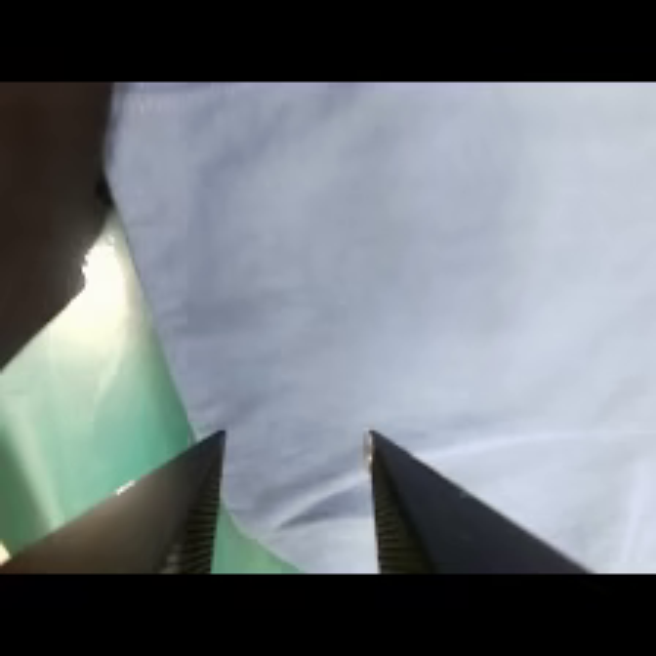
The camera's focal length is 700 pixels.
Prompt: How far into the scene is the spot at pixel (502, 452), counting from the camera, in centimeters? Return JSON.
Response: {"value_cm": 28.0}

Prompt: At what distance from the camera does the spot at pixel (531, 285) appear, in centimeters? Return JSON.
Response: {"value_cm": 25.3}

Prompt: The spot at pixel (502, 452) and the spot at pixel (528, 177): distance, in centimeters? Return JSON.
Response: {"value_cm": 10.9}

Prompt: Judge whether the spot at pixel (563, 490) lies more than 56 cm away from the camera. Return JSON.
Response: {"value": false}

